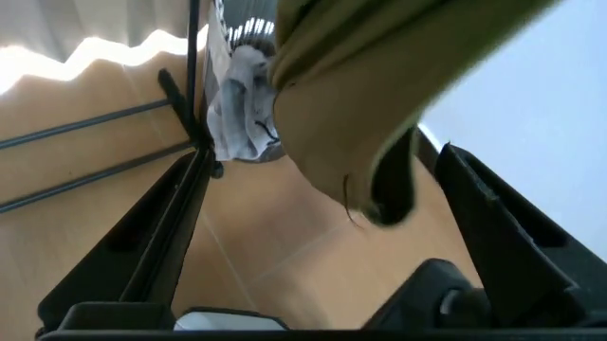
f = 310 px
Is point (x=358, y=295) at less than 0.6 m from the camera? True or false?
False
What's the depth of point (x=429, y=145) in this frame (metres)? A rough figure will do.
1.12 m
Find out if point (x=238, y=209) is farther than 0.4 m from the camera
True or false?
True
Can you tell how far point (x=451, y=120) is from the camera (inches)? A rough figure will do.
40 in
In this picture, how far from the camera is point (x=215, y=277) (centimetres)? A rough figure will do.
76 cm
